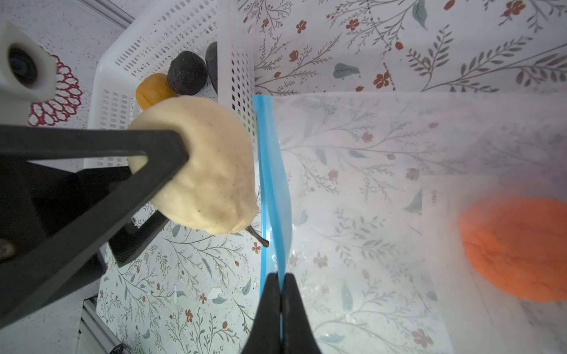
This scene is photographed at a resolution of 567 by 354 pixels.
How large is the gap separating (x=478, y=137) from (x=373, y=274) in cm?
15.0

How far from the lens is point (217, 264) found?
0.308 meters

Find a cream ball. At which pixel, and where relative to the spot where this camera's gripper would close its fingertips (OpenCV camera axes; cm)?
(208, 171), offset (-3.5, -5.1, 0.4)

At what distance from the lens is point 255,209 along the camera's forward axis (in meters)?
0.131

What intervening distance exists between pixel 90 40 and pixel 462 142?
0.804m

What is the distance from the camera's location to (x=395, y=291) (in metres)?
0.189

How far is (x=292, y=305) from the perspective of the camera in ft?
0.234

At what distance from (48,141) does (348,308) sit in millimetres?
253

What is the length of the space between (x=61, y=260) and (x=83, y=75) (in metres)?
0.672

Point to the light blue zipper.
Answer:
[273, 171]

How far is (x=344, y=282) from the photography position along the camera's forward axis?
213mm

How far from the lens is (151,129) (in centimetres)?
8.9

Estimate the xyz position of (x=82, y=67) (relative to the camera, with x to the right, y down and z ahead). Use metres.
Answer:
(-0.513, -0.251, 0.507)

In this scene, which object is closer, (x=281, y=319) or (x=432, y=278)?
(x=281, y=319)

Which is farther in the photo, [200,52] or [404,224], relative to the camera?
[200,52]

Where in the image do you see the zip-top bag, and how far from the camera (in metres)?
(368, 183), 0.212 metres

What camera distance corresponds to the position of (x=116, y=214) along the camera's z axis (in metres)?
0.079

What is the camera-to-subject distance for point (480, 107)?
173 millimetres

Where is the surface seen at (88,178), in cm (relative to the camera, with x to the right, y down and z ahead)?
(-13.1, 0.4, 13.3)

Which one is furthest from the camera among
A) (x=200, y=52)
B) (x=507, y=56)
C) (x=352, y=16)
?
(x=200, y=52)
